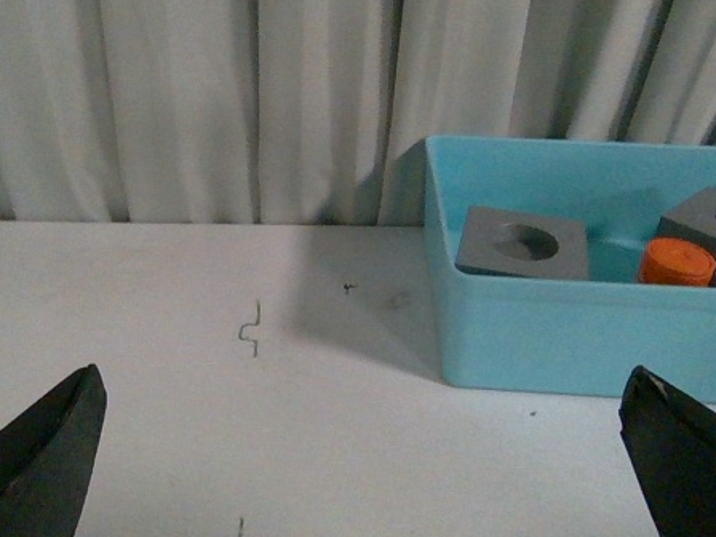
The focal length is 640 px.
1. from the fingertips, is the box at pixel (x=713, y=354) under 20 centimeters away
no
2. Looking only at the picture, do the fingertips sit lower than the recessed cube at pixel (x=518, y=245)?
yes
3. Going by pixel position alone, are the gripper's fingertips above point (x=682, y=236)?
no
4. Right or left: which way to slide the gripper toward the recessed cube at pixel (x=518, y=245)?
right
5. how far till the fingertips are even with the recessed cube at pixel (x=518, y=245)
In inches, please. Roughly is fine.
13
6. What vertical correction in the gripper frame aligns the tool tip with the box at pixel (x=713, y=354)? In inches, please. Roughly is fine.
down by 8
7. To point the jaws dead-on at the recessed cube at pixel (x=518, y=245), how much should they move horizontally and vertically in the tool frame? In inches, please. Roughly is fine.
right by 6; down by 7
